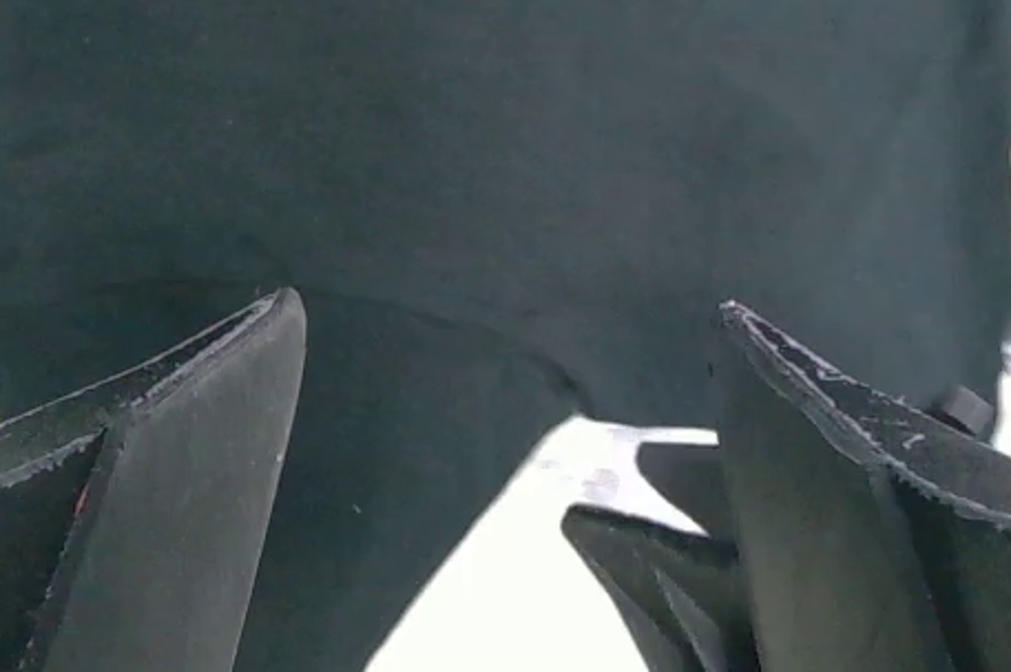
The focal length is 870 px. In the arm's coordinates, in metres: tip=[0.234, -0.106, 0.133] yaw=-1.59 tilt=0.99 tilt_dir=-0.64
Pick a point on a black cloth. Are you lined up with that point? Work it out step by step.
Black cloth: at (549, 18)
Where the gripper would land, going straight down: (228, 233)
Error right in the image ~ 0.116 m
Error up in the image ~ 0.066 m
Image right, in the arm's axes = (cos(yaw), sin(yaw)) = (cos(-1.59), sin(-1.59)) = (-0.019, -1.000)
Image up, in the arm's axes = (-sin(yaw), cos(yaw)) = (1.000, -0.019)
Move = error right * image right + error up * image up = 0.116 * (-0.019, -1.000) + 0.066 * (1.000, -0.019) = (0.064, -0.117) m
New position = tip + move = (0.234, -0.106) + (0.064, -0.117) = (0.298, -0.223) m
Length of the move = sqrt(0.064**2 + (-0.117)**2) = 0.133 m
Lined up (within 0.02 m)? 0.133 >= 0.02, so no
